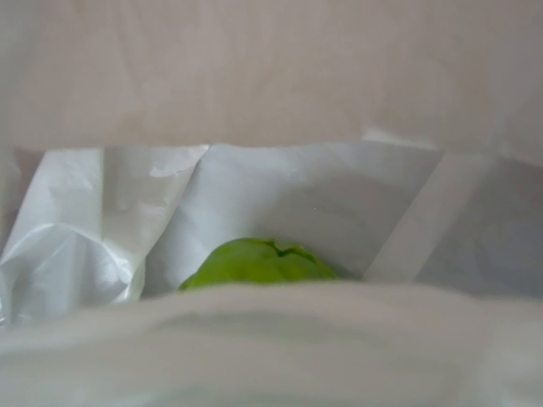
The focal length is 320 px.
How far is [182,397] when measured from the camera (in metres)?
0.088

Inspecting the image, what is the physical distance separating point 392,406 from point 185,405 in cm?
5.3

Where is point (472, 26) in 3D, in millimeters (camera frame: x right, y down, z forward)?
(57, -47, 85)

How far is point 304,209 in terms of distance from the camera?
11.4cm

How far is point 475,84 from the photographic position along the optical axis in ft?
0.286

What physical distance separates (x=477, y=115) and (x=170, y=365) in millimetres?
115

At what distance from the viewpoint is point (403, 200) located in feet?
0.331

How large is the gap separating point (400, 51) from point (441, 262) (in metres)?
0.064

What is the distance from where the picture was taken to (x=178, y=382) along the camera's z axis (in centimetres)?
8.2

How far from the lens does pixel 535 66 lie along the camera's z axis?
3.20 inches

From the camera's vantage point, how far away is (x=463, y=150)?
9.2 centimetres

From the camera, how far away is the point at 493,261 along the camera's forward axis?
0.095 meters

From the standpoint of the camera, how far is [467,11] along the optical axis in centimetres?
8.4

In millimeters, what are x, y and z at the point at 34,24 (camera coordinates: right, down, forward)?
(-113, -81, 149)

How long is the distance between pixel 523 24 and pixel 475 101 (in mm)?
22

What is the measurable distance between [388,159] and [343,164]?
15mm

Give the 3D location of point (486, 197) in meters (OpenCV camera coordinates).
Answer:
(0.064, -0.002, 0.092)

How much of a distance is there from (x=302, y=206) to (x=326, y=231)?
0.47 inches
